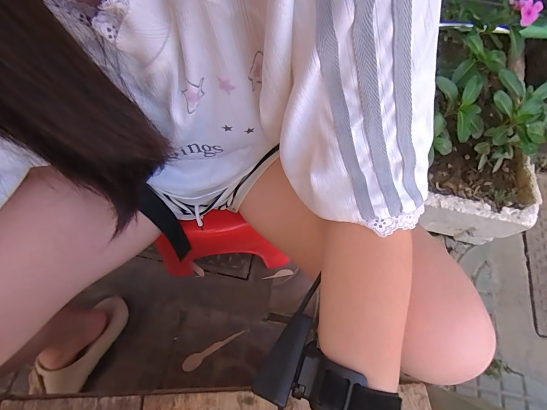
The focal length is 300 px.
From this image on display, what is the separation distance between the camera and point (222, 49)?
0.624 feet

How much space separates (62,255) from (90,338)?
36.0 centimetres

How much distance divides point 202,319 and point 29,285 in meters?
0.444

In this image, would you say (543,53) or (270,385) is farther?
(543,53)

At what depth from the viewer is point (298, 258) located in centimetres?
39.1

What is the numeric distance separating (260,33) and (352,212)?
14.3 cm

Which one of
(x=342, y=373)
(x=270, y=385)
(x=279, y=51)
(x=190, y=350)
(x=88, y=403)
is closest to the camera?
(x=279, y=51)

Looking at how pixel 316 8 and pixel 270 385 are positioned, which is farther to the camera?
pixel 270 385

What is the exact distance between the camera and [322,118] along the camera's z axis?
206mm

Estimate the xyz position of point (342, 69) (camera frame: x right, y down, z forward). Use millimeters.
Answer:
(39, -77, 172)

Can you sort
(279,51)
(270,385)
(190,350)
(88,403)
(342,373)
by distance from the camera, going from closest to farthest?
(279,51)
(342,373)
(270,385)
(88,403)
(190,350)

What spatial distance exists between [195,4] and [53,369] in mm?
706

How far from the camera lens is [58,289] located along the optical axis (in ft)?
1.132

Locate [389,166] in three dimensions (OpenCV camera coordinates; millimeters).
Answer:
(82, -27, 213)

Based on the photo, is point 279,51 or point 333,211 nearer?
point 279,51

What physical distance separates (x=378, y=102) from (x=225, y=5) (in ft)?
0.338

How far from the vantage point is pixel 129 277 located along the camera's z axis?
74.1 centimetres

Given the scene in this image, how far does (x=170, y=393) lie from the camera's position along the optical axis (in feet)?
1.002

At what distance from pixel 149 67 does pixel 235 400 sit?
12.24 inches

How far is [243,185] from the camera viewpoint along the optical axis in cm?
42.4

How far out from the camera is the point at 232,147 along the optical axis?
306 millimetres

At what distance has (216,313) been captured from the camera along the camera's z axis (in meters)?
0.715

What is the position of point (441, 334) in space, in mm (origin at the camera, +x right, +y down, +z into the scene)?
(136, 105, 244)
